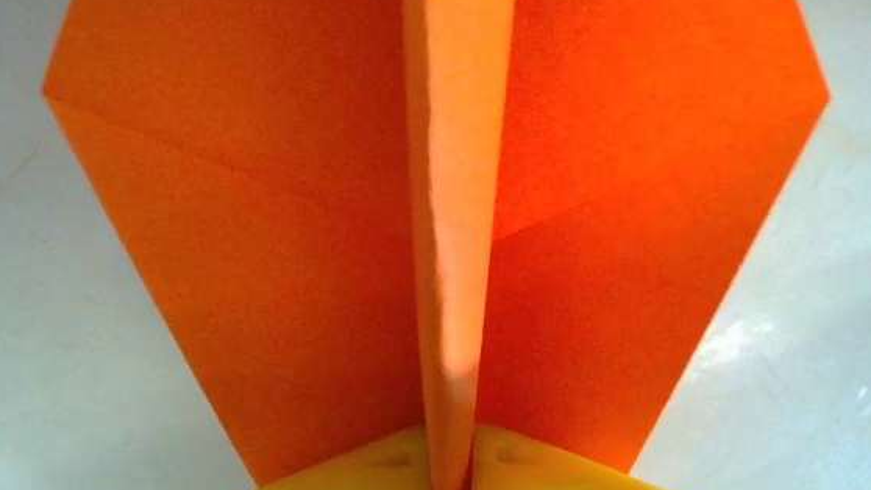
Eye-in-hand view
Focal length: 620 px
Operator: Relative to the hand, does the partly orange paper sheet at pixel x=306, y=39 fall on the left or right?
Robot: Hmm, left.
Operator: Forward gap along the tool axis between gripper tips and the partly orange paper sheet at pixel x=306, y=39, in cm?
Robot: Roughly 2.2 cm ahead of the tips.
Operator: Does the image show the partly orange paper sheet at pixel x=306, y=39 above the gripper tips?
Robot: Yes.
